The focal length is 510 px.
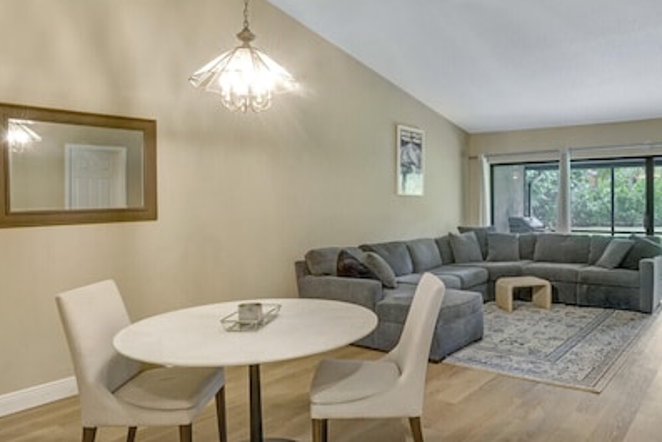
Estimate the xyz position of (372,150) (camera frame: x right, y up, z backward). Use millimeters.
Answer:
(516, 845, -6069)

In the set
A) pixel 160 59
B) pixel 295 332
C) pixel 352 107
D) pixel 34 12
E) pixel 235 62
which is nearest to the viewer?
pixel 295 332

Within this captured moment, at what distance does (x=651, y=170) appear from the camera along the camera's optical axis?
21.7 feet

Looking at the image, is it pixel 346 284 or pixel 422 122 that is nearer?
pixel 346 284

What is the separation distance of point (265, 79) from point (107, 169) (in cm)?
164

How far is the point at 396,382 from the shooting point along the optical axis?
7.50 feet

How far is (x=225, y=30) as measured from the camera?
442cm

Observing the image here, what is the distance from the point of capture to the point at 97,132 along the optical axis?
3.70m

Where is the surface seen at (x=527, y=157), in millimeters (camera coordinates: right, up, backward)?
(3073, 989, -7616)

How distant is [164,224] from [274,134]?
1.37 meters

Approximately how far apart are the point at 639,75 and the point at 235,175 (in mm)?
4376

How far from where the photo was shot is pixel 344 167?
5.66 metres

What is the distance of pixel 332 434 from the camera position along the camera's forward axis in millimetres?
2839

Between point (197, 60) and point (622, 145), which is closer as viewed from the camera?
point (197, 60)

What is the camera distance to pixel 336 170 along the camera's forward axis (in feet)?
18.2

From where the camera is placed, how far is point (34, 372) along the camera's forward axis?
352 centimetres

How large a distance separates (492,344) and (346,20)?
10.9 feet

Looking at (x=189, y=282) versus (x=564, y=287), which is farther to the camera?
(x=564, y=287)

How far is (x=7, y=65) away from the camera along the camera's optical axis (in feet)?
10.9

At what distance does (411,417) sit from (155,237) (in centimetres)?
253

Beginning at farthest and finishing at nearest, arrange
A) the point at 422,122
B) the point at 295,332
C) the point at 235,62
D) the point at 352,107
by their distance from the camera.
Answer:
the point at 422,122 → the point at 352,107 → the point at 235,62 → the point at 295,332

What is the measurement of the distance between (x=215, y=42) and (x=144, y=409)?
3.10 m

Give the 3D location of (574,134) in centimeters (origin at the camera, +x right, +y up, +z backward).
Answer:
(358, 127, -709)
